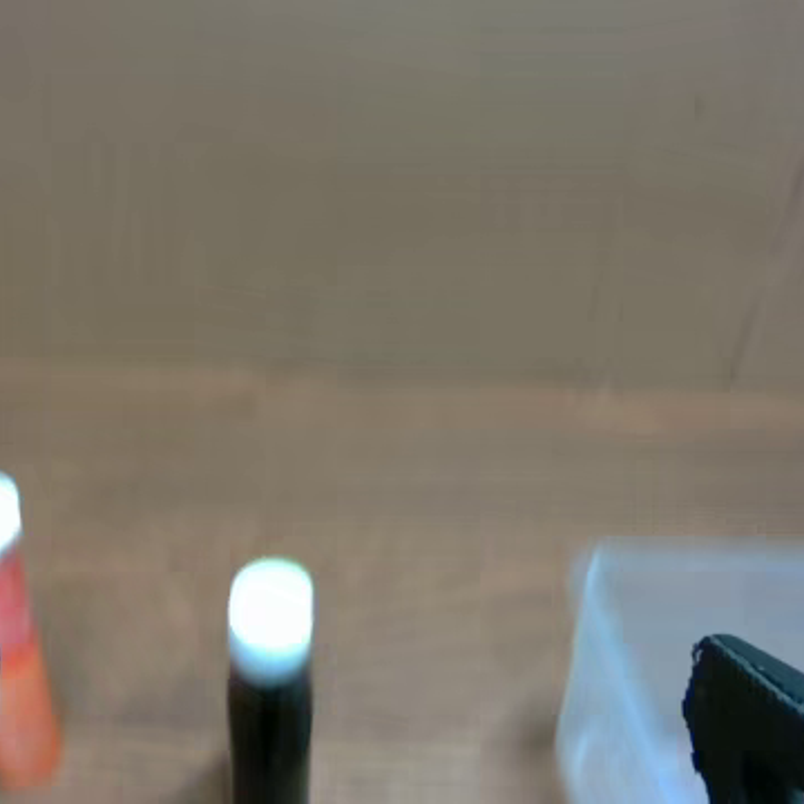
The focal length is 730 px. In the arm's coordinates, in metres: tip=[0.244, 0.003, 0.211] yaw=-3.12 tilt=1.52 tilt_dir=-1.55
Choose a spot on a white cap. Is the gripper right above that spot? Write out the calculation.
White cap: pixel (271, 599)
Spot straight below the gripper: below the picture
Offset right in the picture ≈ -0.017 m
Offset up in the picture ≈ 0.122 m
Picture right, in the arm's axes = (cos(yaw), sin(yaw)) = (cos(-3.12), sin(-3.12)) = (-1.000, -0.022)
Picture up, in the arm's axes = (-sin(yaw), cos(yaw)) = (0.022, -1.000)
Move = offset right × picture right + offset up × picture up = -0.017 × (-1.000, -0.022) + 0.122 × (0.022, -1.000) = (0.020, -0.122) m
New position = tip + move = (0.244, 0.003) + (0.020, -0.122) = (0.264, -0.119) m
Distance to move = √(0.020² + (-0.122)²) = 0.124 m
Lined up (within 0.02 m)? 0.124 ≥ 0.02, so no
